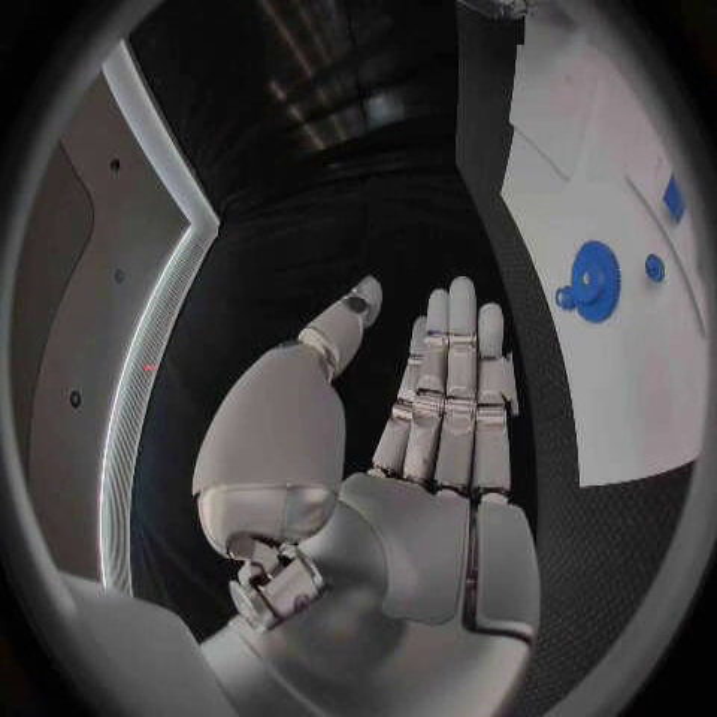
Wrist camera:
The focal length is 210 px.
What's the z-distance of the point at [517, 185] from the camera (meters)?
0.224
I'd like the distance from the camera to the point at [529, 214]. I need it in meters.
0.211
how far away is the point at [519, 181] from the camera in this shot
I need it in meters.
0.215
How far back from the lens is the point at [514, 178] (meters)?
0.226
how far apart the point at [519, 181] and the point at [516, 196]
I need it in meters.
0.024
From this vantage point, how far off is the point at [516, 196] (meters)?
0.237
Distance between the point at [514, 178] and the point at [517, 185] please
I need it in meters.
0.014
